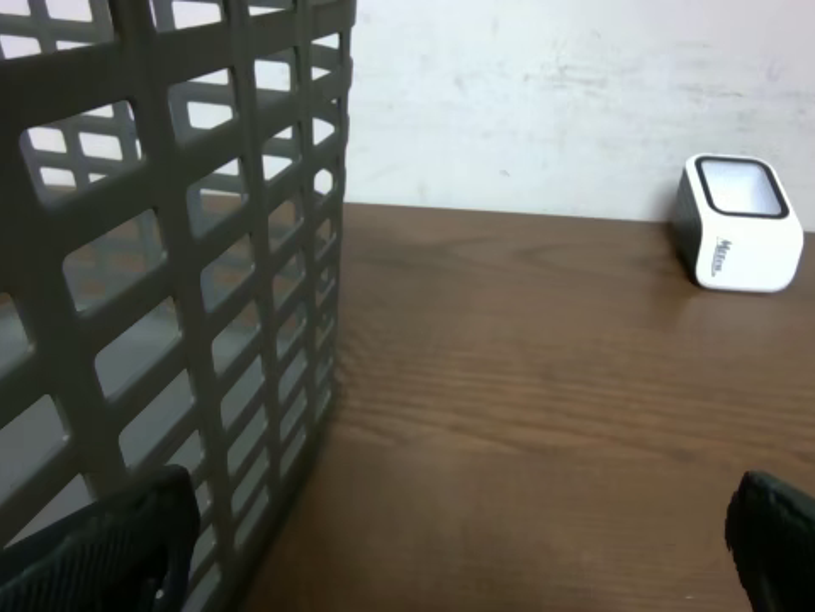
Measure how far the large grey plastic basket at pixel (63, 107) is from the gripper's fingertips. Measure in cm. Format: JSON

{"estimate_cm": 9.6}

